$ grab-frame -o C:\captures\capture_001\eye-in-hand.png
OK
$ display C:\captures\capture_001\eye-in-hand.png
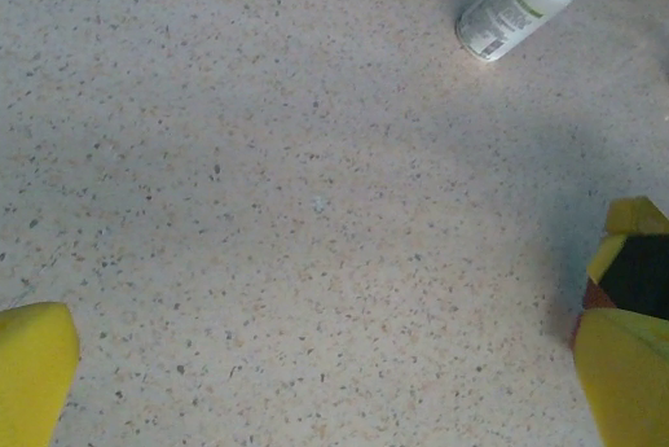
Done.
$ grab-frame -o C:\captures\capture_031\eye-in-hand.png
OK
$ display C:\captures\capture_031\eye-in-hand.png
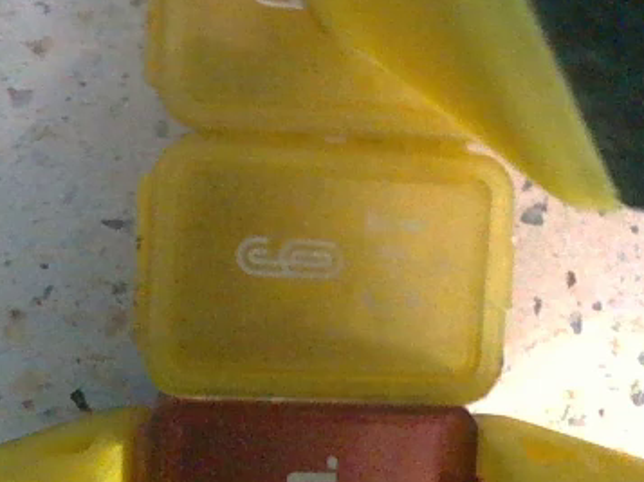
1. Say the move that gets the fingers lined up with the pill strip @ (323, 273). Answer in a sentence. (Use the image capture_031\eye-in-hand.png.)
You'd go 0.2 cm right and 3.0 cm up.
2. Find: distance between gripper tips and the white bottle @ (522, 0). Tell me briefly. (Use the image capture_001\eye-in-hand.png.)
Estimated at 35.1 cm.
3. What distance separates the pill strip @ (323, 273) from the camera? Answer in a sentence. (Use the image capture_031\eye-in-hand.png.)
It's roughly 7.7 cm from the lens.
